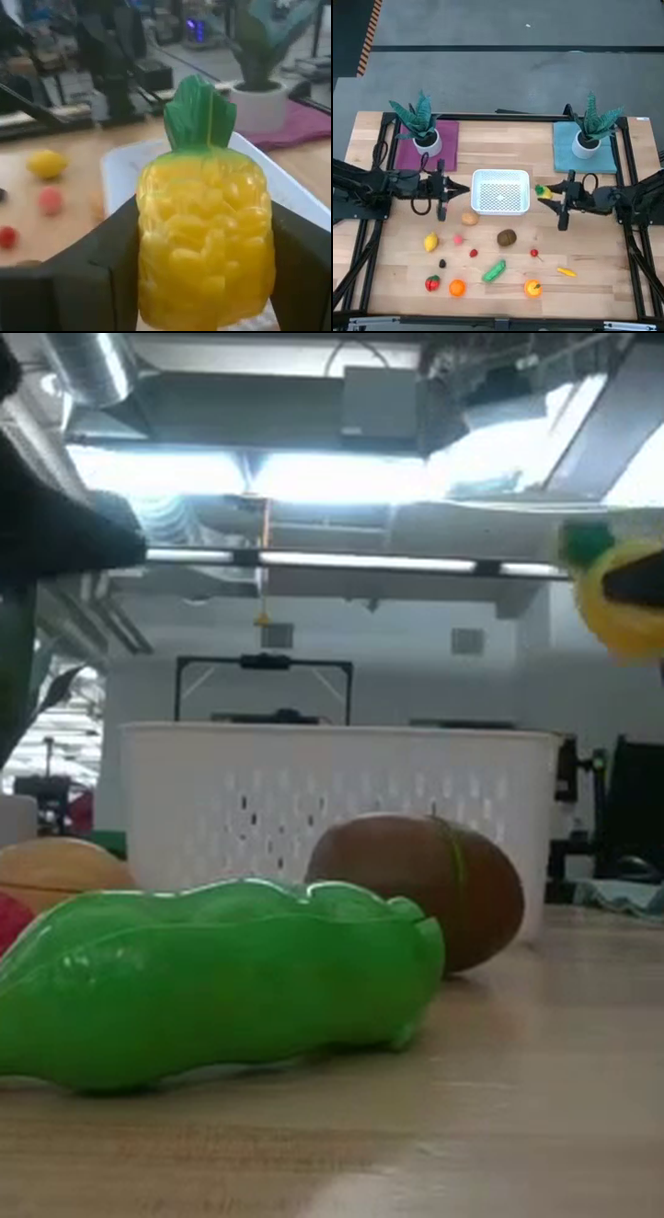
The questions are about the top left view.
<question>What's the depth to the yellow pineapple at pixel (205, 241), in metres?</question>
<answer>about 0.080 metres</answer>
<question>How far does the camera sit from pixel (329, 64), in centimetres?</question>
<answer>about 373.3 centimetres</answer>
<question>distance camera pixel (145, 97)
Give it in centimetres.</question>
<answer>about 68.6 centimetres</answer>
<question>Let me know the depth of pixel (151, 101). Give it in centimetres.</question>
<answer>about 68.8 centimetres</answer>
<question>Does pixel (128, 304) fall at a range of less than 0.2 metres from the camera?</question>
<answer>yes</answer>
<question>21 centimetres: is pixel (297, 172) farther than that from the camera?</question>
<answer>yes</answer>
